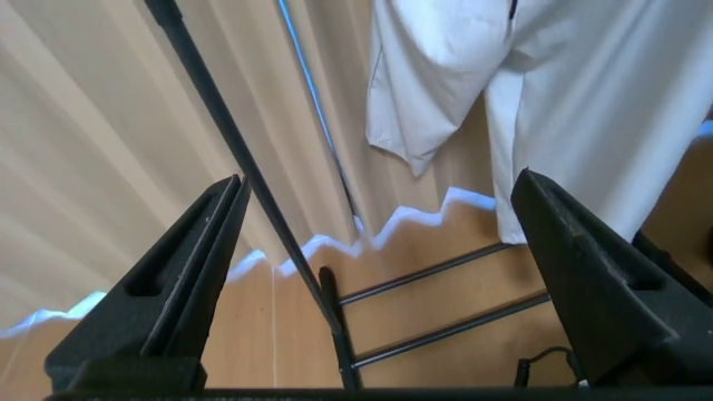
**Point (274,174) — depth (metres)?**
0.886 metres.

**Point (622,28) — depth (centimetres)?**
33.7 centimetres.

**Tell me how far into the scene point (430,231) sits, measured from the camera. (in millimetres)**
1018 millimetres.

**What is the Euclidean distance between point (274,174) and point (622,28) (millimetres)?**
709 millimetres.

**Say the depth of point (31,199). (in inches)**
30.7 inches.

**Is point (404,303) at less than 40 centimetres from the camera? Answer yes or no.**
No.

